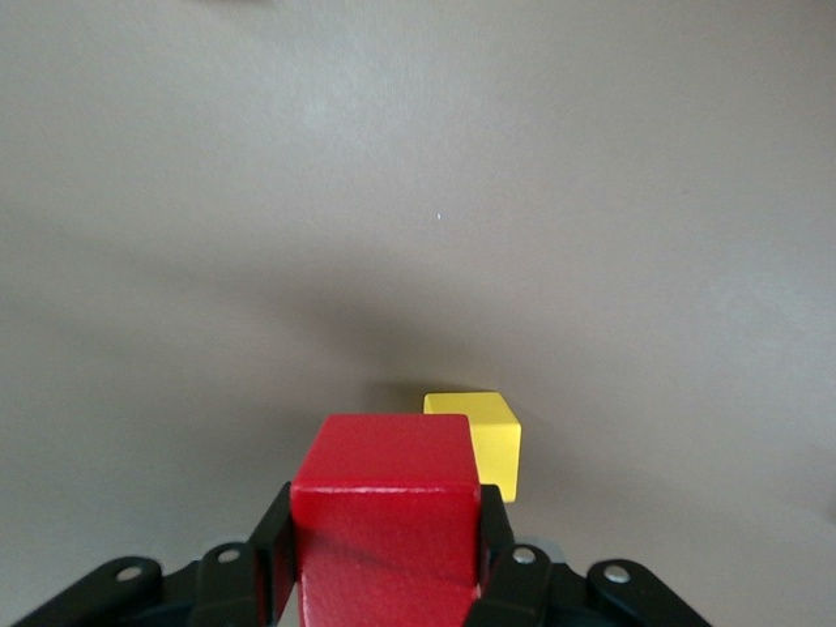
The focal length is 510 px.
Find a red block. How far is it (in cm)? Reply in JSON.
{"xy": [384, 493], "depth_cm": 13.6}
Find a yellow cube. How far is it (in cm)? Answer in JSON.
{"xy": [494, 425], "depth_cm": 26.9}
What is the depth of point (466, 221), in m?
0.292
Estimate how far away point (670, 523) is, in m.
0.359
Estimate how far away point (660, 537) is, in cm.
36.2
